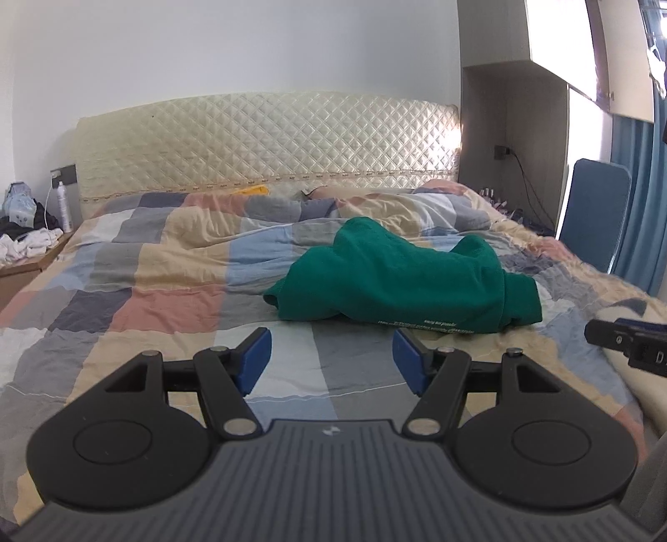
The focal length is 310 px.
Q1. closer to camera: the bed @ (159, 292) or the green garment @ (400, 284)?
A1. the green garment

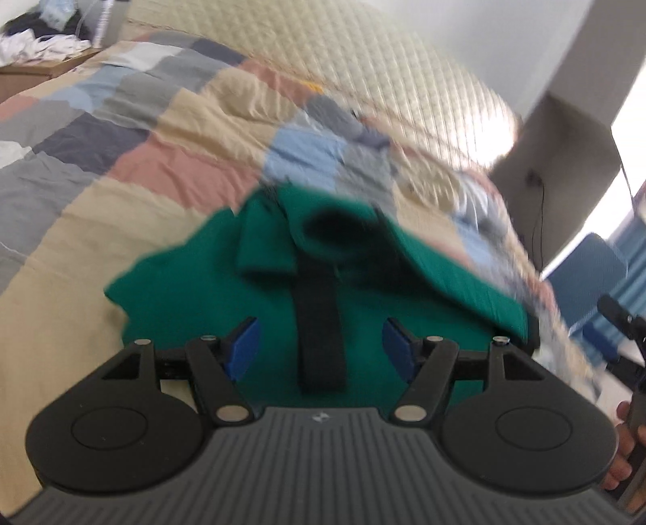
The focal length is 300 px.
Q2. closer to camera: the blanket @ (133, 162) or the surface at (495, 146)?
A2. the blanket @ (133, 162)

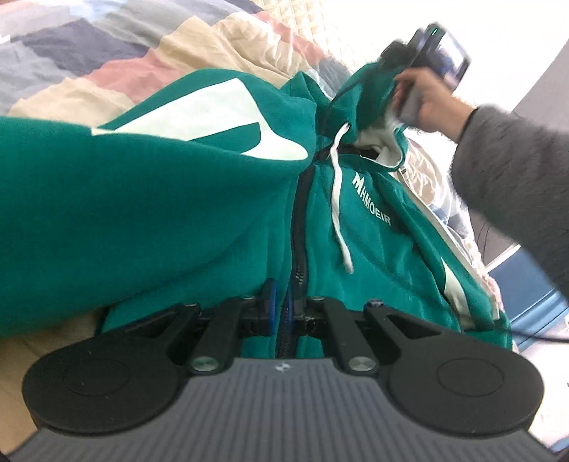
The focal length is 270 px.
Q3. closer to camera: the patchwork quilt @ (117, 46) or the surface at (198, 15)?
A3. the patchwork quilt @ (117, 46)

